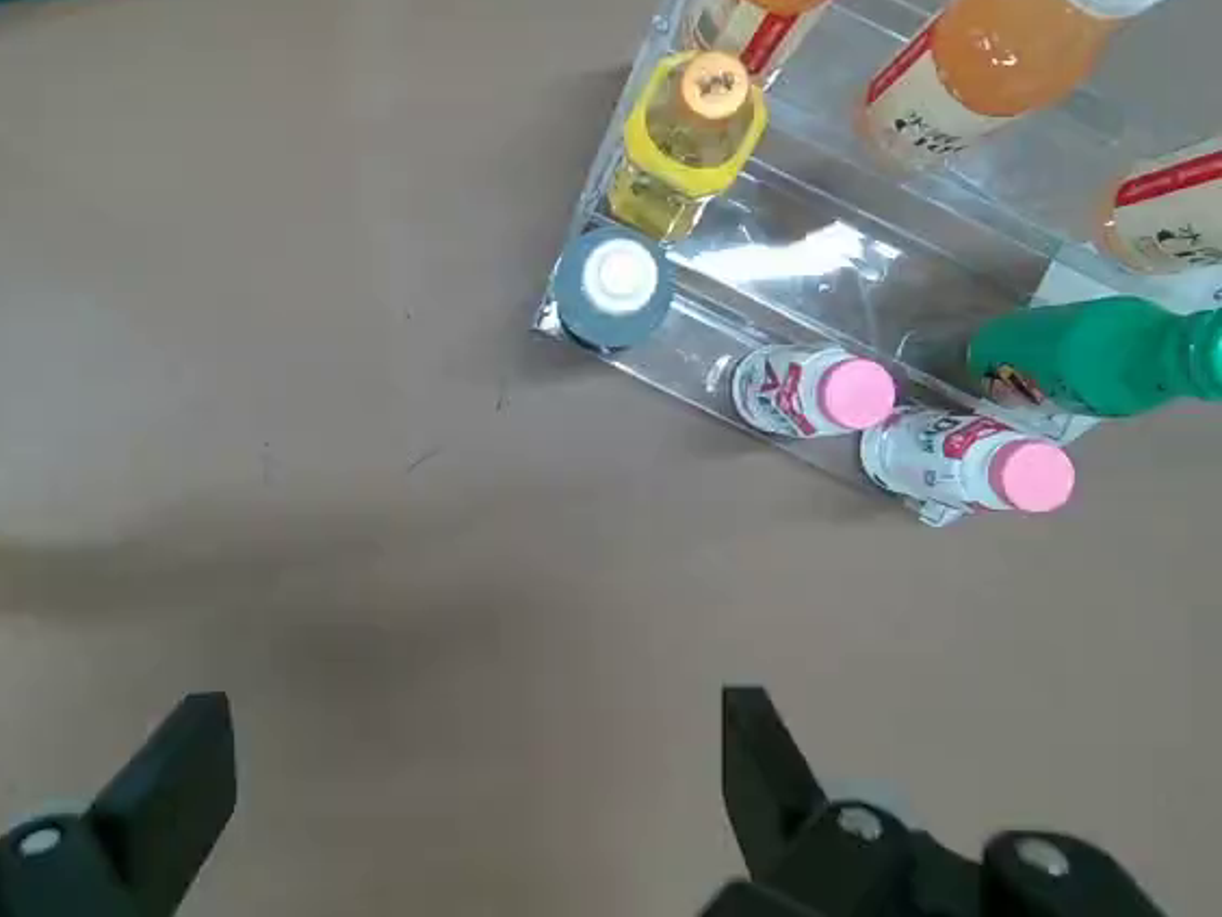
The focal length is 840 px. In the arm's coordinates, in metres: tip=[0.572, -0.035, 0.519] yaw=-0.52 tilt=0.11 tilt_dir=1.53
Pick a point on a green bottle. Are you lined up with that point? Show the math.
Green bottle: at (1114, 358)
Going straight down, the gripper lands at: (557, 458)
Offset right in the picture ≈ 0.290 m
Offset up in the picture ≈ 0.068 m
Picture right, in the arm's axes = (cos(yaw), sin(yaw)) = (cos(-0.52), sin(-0.52)) = (0.868, -0.497)
Picture up, in the arm's axes = (-sin(yaw), cos(yaw)) = (0.497, 0.868)
Move = offset right · picture right + offset up · picture up = 0.290 · (0.868, -0.497) + 0.068 · (0.497, 0.868) = (0.286, -0.085) m
Target = tip + move = (0.572, -0.035) + (0.286, -0.085) = (0.858, -0.120) m
Length of the move = √(0.286² + (-0.085)²) = 0.298 m
Lined up (within 0.02 m)? 0.298 ≥ 0.02, so no
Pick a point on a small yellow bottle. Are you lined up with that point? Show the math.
Small yellow bottle: at (694, 126)
Going straight down, the gripper lands at: (557, 458)
Offset right in the picture ≈ 0.069 m
Offset up in the picture ≈ 0.169 m
Picture right, in the arm's axes = (cos(yaw), sin(yaw)) = (cos(-0.52), sin(-0.52)) = (0.868, -0.497)
Picture up, in the arm's axes = (-sin(yaw), cos(yaw)) = (0.497, 0.868)
Move = offset right · picture right + offset up · picture up = 0.069 · (0.868, -0.497) + 0.169 · (0.497, 0.868) = (0.144, 0.112) m
Target = tip + move = (0.572, -0.035) + (0.144, 0.112) = (0.716, 0.077) m
Length of the move = √(0.144² + 0.112²) = 0.182 m
Lined up (within 0.02 m)? 0.182 ≥ 0.02, so no
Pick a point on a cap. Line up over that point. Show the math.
Cap: at (1032, 471)
Going straight down, the gripper lands at: (557, 458)
Offset right in the picture ≈ 0.267 m
Offset up in the picture ≈ 0.007 m
Picture right, in the arm's axes = (cos(yaw), sin(yaw)) = (cos(-0.52), sin(-0.52)) = (0.868, -0.497)
Picture up, in the arm's axes = (-sin(yaw), cos(yaw)) = (0.497, 0.868)
Move = offset right · picture right + offset up · picture up = 0.267 · (0.868, -0.497) + 0.007 · (0.497, 0.868) = (0.235, -0.127) m
Target = tip + move = (0.572, -0.035) + (0.235, -0.127) = (0.807, -0.162) m
Length of the move = √(0.235² + (-0.127)²) = 0.267 m
Lined up before the move (within 0.02 m)? 0.267 ≥ 0.02, so no
